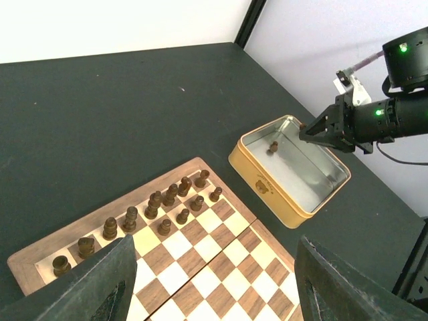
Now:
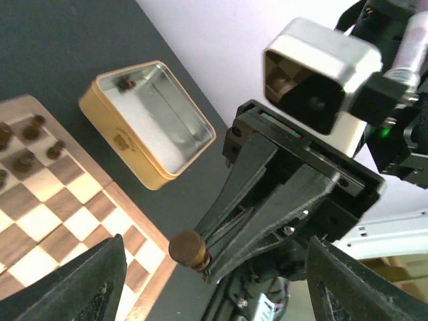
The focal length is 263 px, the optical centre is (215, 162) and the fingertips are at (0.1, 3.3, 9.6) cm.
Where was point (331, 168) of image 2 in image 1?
out of view
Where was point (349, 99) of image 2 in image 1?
out of view
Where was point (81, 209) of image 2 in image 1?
[235, 241]
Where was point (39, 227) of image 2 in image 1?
[207, 251]
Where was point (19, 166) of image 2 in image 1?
[194, 206]
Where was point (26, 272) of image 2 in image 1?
[201, 284]
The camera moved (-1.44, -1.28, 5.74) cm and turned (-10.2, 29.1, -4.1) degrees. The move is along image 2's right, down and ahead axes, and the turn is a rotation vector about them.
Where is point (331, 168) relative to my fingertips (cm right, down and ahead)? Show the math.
In image 1: out of view, so can't triangulate
Depth by eye ≈ 14.3 cm
Right of the camera = (x - centre x) * depth / focal length = (331 - 215) * 14.3 / 263 = 6.3 cm
Down from the camera = (y - centre y) * depth / focal length = (168 - 162) * 14.3 / 263 = 0.3 cm
Offset = (right, down, depth) - fingertips = (6.3, 0.3, 14.3) - (0.1, 3.3, 9.6) = (6.2, -3.0, 4.7) cm
Between the fingers? no
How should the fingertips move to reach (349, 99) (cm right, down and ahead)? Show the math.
In image 1: out of view, so can't triangulate
Depth by eye ≈ 10.6 cm
Right of the camera = (x - centre x) * depth / focal length = (349 - 215) * 10.6 / 263 = 5.4 cm
Down from the camera = (y - centre y) * depth / focal length = (99 - 162) * 10.6 / 263 = -2.5 cm
Offset = (right, down, depth) - fingertips = (5.4, -2.5, 10.6) - (0.1, 3.3, 9.6) = (5.3, -5.8, 1.0) cm
Between the fingers? no
